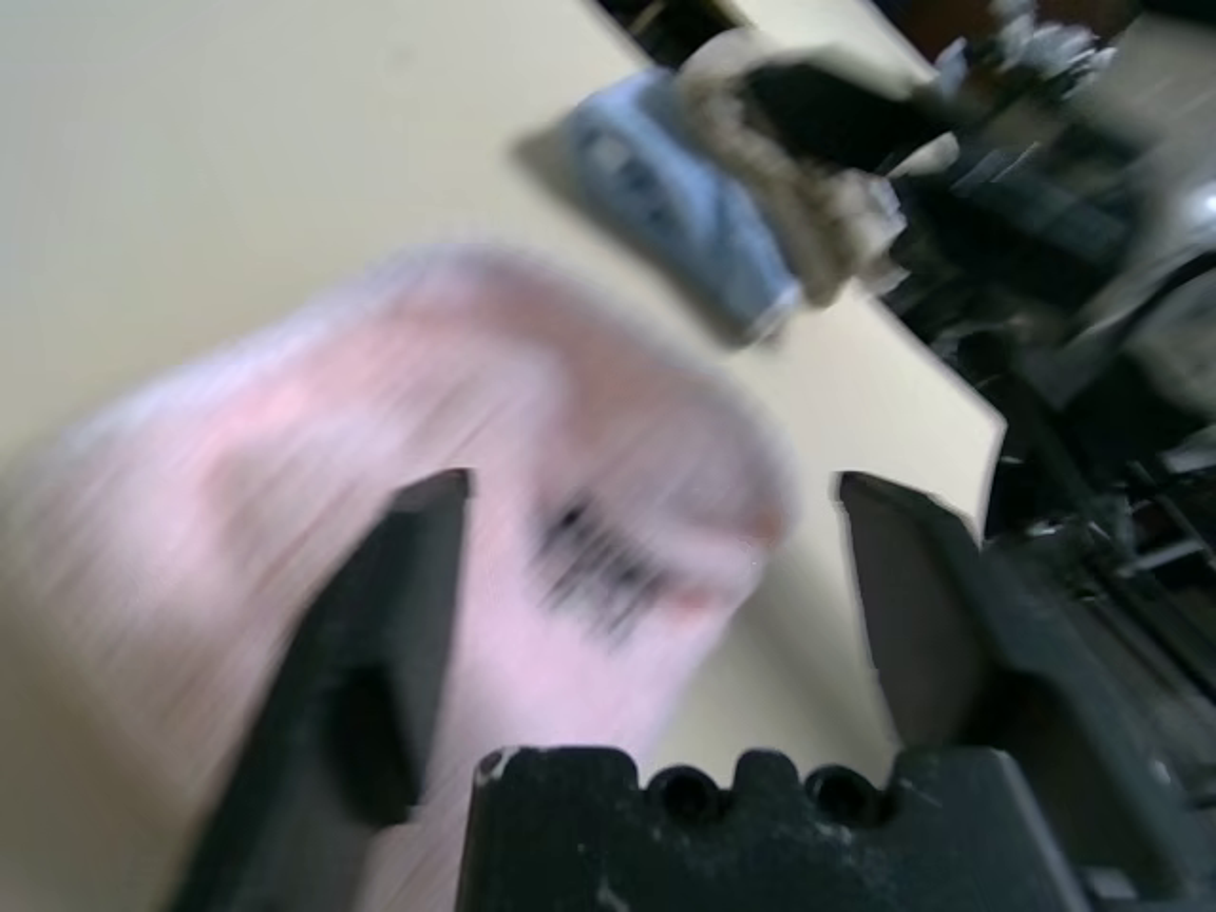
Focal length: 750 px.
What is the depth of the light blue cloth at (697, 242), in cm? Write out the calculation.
Real size ≈ 15.5 cm
Edge pixels: (600, 92), (757, 335)
Size in the image = √((757 - 600)² + (335 - 92)²) = 289 px
Distance = focal length × real size / size in the image = 750 × 15.5 / 289 = 40.2 cm
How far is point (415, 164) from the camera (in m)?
0.339
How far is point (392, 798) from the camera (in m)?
0.089
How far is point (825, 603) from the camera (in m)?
0.323
